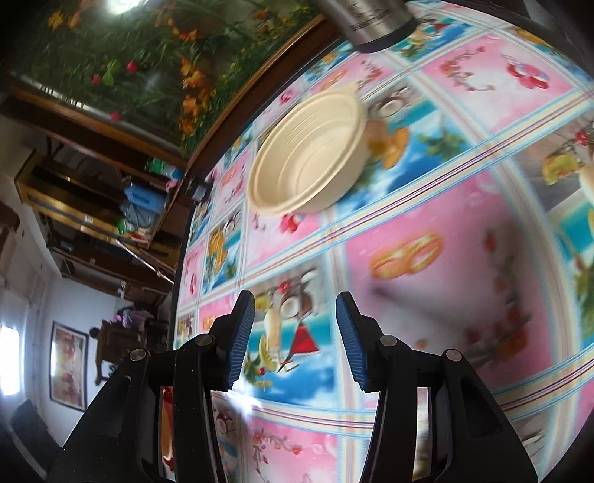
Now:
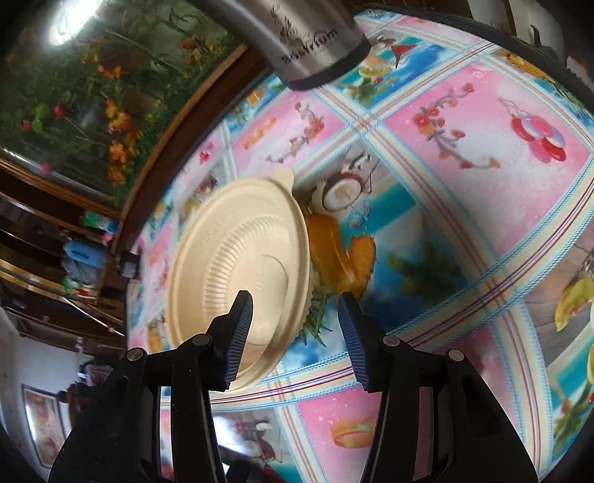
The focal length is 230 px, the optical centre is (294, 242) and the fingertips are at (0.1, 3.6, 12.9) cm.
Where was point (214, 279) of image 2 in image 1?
[289, 170]
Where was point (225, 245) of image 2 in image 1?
[301, 144]
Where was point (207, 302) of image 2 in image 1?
[281, 186]
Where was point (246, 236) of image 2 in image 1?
[321, 134]
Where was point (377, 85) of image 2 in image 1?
[420, 48]
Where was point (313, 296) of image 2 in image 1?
[365, 163]
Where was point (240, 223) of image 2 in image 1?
[317, 126]
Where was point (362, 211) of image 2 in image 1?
[403, 115]
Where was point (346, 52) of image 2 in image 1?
[398, 26]
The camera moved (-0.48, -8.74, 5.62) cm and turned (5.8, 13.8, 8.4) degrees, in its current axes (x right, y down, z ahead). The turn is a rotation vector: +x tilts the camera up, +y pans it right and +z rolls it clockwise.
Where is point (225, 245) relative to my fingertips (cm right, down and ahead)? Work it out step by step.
Same point in image 1: (301, 144)
Lens distortion: too large to triangulate
Estimated depth ≈ 18.7 cm
Right of the camera ≈ -5.8 cm
Down from the camera ≈ 0.2 cm
Offset = (right, down, depth) − fingertips = (-5.8, 0.2, 18.7) − (0.1, 3.6, 12.9) = (-5.9, -3.4, 5.8) cm
Between the fingers? no
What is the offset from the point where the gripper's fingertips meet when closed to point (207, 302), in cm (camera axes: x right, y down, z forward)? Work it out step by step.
Same point in image 1: (281, 186)
Lens distortion: too large to triangulate
Estimated depth ≈ 18.4 cm
Right of the camera ≈ -7.5 cm
Down from the camera ≈ 5.2 cm
Offset = (right, down, depth) − fingertips = (-7.5, 5.2, 18.4) − (0.1, 3.6, 12.9) = (-7.6, 1.6, 5.5) cm
Between the fingers? no
